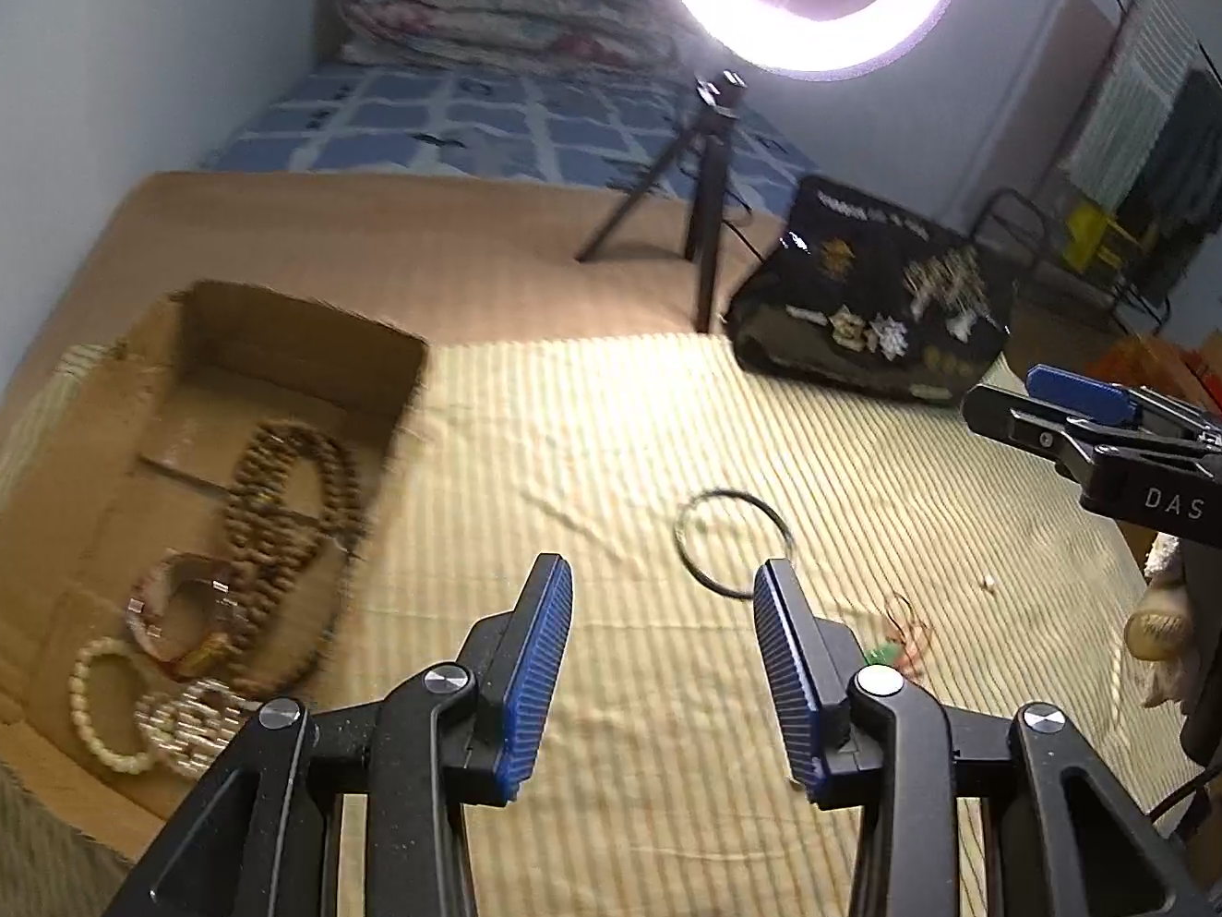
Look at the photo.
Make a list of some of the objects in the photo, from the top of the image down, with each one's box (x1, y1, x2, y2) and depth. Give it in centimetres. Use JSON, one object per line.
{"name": "blue checkered bedsheet", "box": [205, 63, 813, 219], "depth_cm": 62.4}
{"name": "black tripod", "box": [576, 71, 746, 333], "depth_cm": 37.7}
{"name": "black bag", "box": [725, 175, 1017, 404], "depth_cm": 39.6}
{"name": "brown bead necklace", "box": [224, 420, 364, 696], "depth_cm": 20.8}

